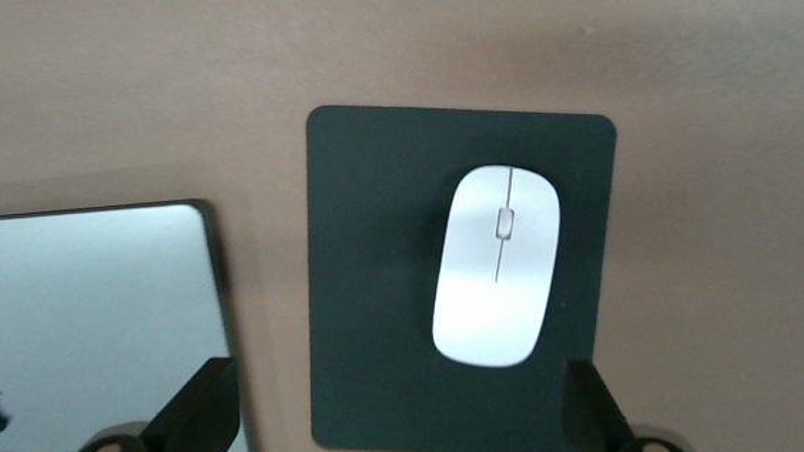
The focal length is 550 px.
From the fingertips, the distance to the mouse comes to thirteen centimetres.
